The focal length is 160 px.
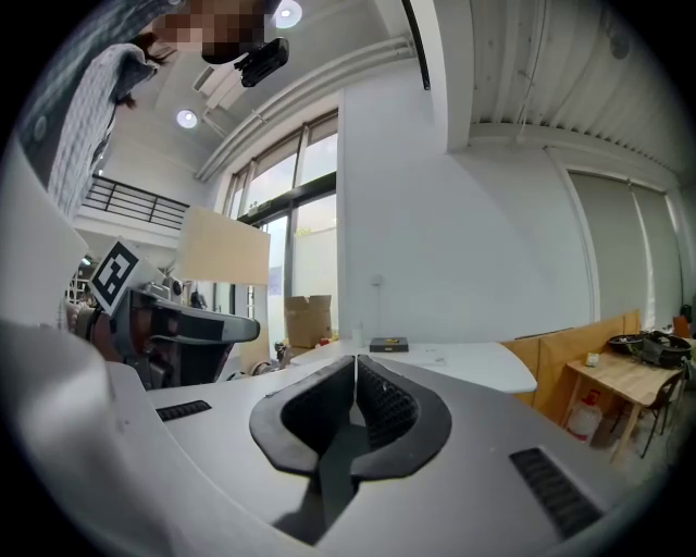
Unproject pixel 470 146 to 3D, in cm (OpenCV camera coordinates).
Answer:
(109.4, -123.6, 111.4)

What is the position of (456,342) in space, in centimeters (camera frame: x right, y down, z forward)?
(75.6, 49.0, 106.6)

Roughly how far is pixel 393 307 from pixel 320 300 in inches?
24.42

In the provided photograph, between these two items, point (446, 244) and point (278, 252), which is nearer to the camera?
point (446, 244)

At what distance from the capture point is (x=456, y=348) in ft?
2.78

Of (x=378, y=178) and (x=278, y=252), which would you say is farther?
(x=278, y=252)

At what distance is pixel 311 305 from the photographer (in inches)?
50.80

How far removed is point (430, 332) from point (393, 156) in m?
1.68

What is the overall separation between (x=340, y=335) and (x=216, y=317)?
1.40 meters

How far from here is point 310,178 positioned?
234.1cm

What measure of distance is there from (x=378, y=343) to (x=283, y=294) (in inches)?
66.24

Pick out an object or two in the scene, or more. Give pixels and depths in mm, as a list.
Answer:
- notebook (388,345): 936 mm

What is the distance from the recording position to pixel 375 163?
1.49 metres

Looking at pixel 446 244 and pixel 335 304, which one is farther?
pixel 335 304

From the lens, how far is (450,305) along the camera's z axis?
3.665 ft

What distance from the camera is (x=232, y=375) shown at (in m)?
1.17

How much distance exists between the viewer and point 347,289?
57.79 inches

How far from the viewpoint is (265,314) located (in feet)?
5.86
